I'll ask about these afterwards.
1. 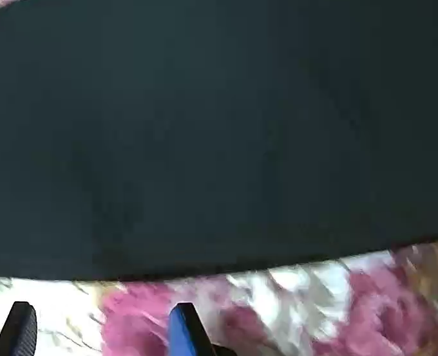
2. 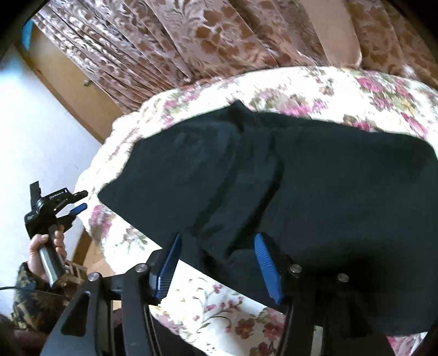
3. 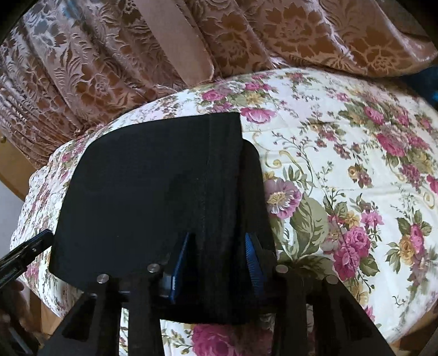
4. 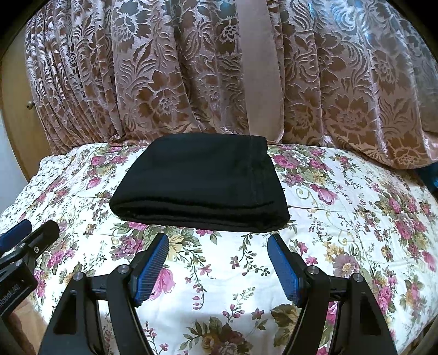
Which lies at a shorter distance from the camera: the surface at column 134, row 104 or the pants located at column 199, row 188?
the pants located at column 199, row 188
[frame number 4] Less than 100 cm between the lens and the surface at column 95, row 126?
yes
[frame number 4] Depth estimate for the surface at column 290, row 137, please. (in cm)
49.7 cm
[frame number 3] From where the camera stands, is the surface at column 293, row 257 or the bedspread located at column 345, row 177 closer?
the surface at column 293, row 257
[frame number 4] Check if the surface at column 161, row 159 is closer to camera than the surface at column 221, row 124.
yes
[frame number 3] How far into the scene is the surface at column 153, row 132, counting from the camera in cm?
20.0 cm
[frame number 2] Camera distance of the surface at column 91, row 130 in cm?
129.6 cm
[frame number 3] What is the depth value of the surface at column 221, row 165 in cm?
15.1 cm
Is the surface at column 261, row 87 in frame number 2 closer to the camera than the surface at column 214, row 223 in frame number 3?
no
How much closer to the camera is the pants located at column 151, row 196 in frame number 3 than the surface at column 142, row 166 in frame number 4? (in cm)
15.3 cm
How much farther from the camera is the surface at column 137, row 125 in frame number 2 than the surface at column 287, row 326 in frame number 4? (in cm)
45.8 cm
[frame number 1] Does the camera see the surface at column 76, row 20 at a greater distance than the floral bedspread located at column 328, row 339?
yes
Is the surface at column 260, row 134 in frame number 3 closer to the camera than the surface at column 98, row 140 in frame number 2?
yes
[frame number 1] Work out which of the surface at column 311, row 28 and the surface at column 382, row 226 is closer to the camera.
the surface at column 382, row 226
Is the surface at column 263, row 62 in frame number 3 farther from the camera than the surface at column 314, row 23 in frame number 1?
yes
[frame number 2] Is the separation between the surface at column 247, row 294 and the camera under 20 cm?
yes
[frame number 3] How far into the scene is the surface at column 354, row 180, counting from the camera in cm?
16.3 cm
